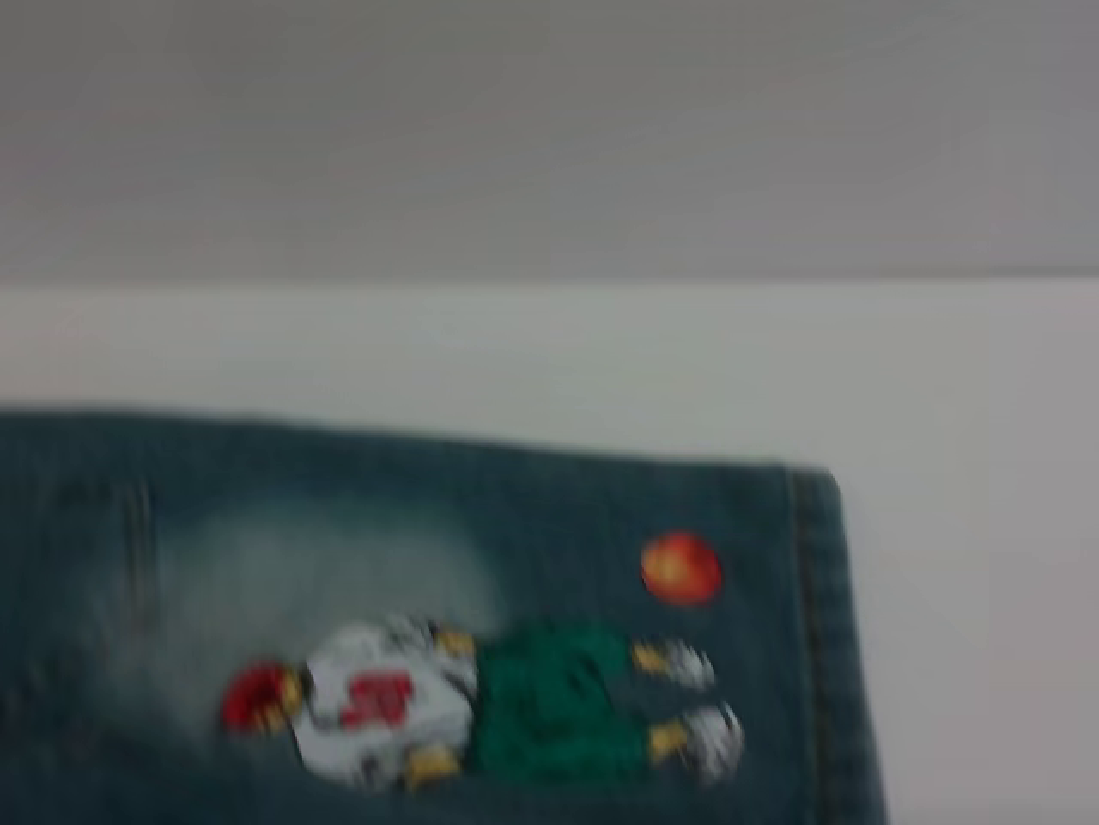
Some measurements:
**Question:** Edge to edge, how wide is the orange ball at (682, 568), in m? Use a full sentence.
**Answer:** A gripper closing on the orange ball at (682, 568) needs an opening of about 0.027 m.

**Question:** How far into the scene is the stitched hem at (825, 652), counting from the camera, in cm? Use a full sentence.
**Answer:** The stitched hem at (825, 652) lies at roughly 33.5 cm from the camera.

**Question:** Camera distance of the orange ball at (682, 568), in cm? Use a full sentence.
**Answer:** The distance from the camera to the orange ball at (682, 568) is 36.2 cm.

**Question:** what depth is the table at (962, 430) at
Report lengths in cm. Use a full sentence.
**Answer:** From the viewpoint of this photo, the table at (962, 430) is 40.6 cm away.

